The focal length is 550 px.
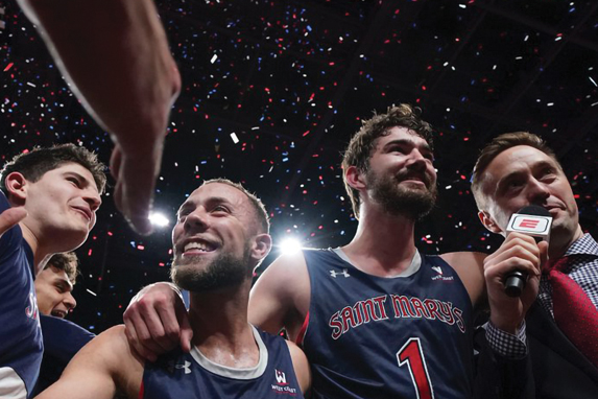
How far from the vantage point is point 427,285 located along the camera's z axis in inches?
76.9

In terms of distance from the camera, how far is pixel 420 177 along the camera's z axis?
221 centimetres

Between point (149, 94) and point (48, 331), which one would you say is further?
point (48, 331)

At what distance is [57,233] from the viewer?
1988mm

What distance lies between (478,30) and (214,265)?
3739 mm

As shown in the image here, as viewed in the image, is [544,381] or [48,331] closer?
[544,381]

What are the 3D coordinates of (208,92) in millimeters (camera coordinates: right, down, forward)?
(-770, -888, 4657)

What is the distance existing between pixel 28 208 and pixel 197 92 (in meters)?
2.77

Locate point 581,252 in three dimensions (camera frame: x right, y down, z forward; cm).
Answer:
(88, 17, 180)

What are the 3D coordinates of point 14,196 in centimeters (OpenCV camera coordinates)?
(-84, -1, 155)

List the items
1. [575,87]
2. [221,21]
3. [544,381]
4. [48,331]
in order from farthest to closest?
[575,87], [221,21], [48,331], [544,381]

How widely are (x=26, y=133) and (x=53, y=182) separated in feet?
8.70

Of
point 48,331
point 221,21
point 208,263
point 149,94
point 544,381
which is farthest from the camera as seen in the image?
point 221,21

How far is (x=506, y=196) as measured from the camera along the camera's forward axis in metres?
2.14

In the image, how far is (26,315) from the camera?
1241 millimetres

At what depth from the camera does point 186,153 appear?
194 inches

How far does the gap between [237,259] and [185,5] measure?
9.61 feet

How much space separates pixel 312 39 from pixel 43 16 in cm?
436

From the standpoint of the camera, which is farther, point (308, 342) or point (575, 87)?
point (575, 87)

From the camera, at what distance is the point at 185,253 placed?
6.08 ft

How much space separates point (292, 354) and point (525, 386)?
2.24ft

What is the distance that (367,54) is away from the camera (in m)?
4.73

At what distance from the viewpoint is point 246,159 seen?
526cm
